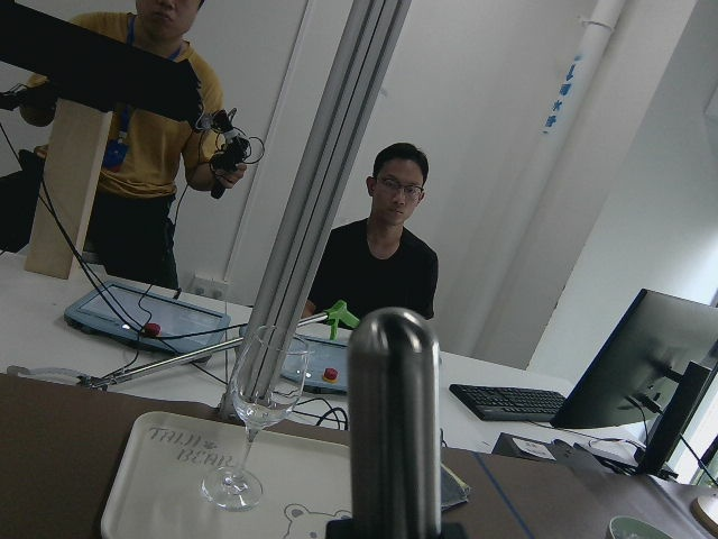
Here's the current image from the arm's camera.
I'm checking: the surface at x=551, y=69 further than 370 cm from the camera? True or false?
false
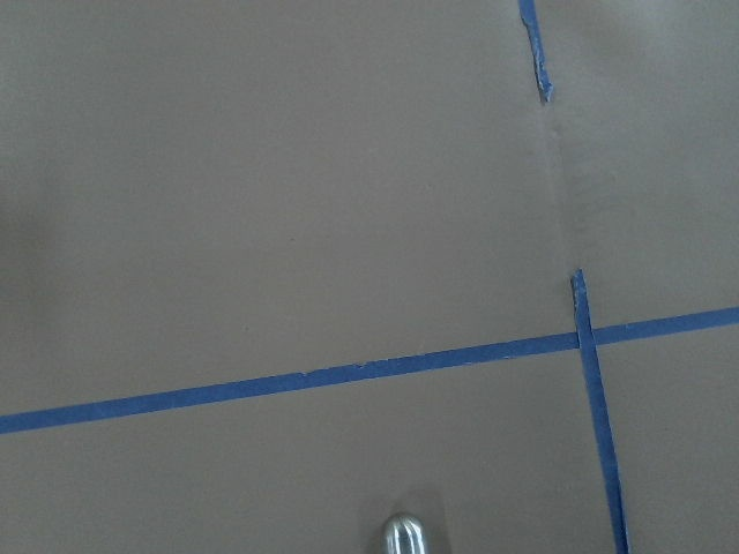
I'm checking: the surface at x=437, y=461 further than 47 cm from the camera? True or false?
false
